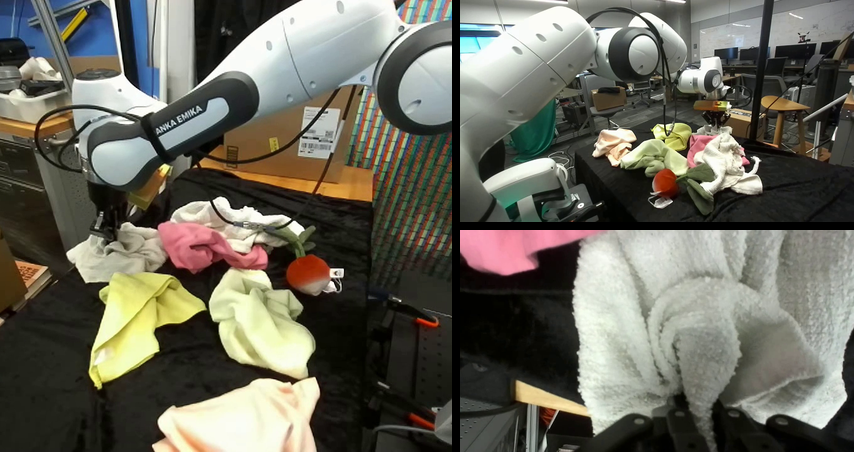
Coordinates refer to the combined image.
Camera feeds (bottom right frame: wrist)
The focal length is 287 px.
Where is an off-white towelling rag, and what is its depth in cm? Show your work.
Position in the image: (691, 318)
Endpoints: (580, 341), (846, 341)
Size in the image = 846 - 580 = 266 px
Real size ≈ 12.7 cm
Depth = focal length × real size / size in the image = 287 × 12.7 / 266 = 13.7 cm
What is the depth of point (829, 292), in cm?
12.9
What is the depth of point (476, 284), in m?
0.15
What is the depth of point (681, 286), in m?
0.14
